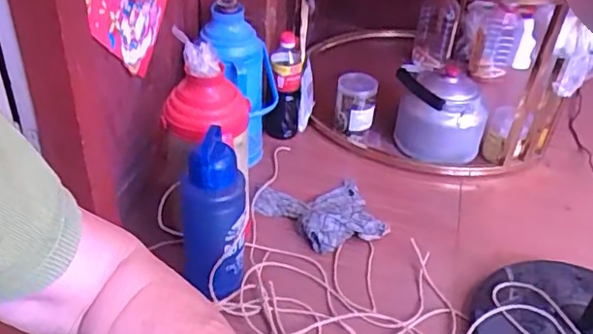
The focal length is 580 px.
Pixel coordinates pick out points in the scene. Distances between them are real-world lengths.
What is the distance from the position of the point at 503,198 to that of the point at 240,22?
69.1 cm

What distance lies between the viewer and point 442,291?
1066 millimetres

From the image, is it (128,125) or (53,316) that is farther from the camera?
(128,125)

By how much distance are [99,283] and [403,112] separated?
3.659 ft

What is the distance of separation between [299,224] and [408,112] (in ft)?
1.347

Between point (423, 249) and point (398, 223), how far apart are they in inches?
3.60

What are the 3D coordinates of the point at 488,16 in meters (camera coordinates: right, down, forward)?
(0.535, -0.419, 1.602)

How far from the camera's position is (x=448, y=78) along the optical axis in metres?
1.299

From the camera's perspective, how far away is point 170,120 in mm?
948

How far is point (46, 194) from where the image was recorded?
1.022ft

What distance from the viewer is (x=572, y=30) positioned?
3.601ft

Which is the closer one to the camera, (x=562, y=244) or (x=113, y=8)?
(x=113, y=8)

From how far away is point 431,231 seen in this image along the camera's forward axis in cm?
115.8

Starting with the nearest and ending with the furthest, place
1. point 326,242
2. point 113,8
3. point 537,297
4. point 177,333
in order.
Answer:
point 177,333, point 113,8, point 537,297, point 326,242

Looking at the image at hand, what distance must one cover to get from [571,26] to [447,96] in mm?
299

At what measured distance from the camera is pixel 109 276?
0.353m

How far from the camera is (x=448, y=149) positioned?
1370 mm

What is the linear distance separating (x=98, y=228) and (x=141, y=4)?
0.709 m

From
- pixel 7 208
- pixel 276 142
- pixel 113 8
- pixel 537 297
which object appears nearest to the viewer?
pixel 7 208

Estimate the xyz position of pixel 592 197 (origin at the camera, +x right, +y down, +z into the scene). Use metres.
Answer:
(0.645, 0.066, 1.255)

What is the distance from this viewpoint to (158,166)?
3.619ft

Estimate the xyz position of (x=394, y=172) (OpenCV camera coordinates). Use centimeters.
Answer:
(22.3, 1.2, 130.9)

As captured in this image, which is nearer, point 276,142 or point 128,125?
point 128,125
